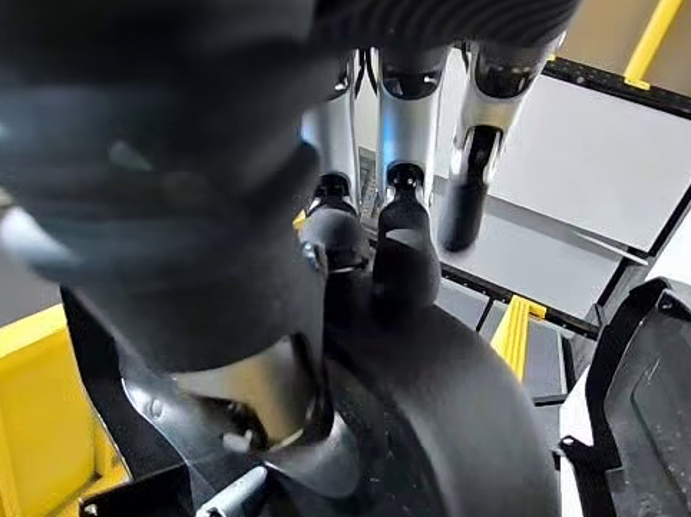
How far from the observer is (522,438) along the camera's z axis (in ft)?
0.34

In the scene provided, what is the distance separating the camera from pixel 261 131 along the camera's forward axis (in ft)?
0.20

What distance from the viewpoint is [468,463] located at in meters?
0.10

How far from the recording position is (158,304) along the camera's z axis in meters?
0.07

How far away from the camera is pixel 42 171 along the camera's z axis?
0.182 feet

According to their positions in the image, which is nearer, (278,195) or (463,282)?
(278,195)

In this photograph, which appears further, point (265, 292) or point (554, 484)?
point (554, 484)

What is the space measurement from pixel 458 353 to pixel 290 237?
5.5 centimetres

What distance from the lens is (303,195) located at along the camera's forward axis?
7.0 centimetres

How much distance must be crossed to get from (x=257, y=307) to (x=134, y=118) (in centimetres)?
3.7

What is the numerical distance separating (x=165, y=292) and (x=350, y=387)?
48 millimetres

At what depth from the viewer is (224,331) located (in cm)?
7.9

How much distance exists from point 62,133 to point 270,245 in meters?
0.03

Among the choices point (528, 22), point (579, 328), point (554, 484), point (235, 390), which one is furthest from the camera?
point (579, 328)

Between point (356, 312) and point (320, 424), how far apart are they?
2.8cm

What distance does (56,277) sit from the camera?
2.66 inches

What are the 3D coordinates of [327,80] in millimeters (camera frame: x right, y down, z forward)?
(-3, -26, 64)

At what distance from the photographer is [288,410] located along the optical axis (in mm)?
93

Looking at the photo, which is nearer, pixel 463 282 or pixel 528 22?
pixel 528 22

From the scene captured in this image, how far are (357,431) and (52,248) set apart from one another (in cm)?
7.2

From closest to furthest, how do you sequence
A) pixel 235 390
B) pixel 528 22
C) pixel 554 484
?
pixel 528 22 < pixel 235 390 < pixel 554 484

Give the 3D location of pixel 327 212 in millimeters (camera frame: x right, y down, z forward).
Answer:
(-5, -13, 121)

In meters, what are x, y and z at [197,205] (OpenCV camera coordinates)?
(-0.021, -0.007, 0.062)
